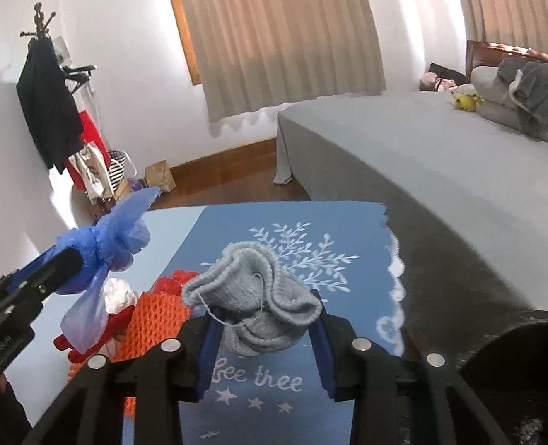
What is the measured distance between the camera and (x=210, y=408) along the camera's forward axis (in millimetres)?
182

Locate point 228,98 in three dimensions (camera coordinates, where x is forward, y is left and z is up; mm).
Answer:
(1845, 356, 996)

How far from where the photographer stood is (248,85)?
181.4 centimetres

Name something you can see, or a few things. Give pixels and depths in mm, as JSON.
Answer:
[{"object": "crumpled grey knit cloth", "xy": [257, 306], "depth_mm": 98}]

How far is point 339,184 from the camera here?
958 millimetres

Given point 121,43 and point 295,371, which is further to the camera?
point 121,43

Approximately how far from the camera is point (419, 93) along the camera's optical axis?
5.155 ft

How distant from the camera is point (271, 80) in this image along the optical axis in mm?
1833

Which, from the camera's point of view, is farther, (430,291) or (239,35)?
(239,35)

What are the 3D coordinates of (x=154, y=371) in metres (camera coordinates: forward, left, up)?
(0.060, 0.035, -0.044)

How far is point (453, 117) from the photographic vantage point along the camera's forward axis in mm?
981

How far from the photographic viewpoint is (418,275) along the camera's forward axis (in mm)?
549

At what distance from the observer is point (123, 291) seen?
0.29 meters

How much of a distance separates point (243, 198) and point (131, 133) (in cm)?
119.3

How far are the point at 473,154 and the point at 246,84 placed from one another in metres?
1.72

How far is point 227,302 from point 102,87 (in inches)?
91.56

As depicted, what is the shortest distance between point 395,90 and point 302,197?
1.74m

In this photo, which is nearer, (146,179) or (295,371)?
(295,371)
